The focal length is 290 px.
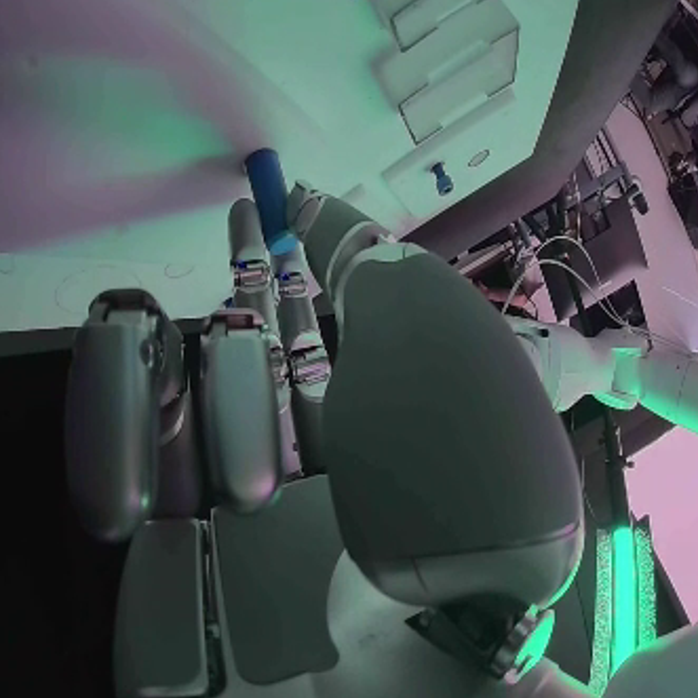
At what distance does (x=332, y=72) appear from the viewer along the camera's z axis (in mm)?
99

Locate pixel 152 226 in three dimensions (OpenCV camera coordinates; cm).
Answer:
(-11.3, -5.3, 13.3)

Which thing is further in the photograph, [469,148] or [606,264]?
[606,264]

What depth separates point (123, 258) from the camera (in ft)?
0.465

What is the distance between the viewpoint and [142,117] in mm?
76

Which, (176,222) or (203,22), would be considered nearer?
(203,22)

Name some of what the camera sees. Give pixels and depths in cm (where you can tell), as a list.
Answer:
- white board (110, 117)
- small blue peg (266, 188): 11.6 cm

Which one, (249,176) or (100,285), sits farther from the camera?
(100,285)

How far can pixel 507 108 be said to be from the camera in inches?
6.13

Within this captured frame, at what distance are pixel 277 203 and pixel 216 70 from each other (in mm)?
52

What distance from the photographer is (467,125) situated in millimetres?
162

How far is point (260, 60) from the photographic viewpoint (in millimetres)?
81

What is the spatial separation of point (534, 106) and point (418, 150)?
0.393 ft

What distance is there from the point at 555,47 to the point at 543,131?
145mm

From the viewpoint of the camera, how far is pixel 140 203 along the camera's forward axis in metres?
0.113

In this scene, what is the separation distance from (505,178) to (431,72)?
28.9 centimetres

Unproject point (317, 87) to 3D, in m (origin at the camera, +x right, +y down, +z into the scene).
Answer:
(-0.015, -0.093, 0.104)

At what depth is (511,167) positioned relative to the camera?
0.292 metres
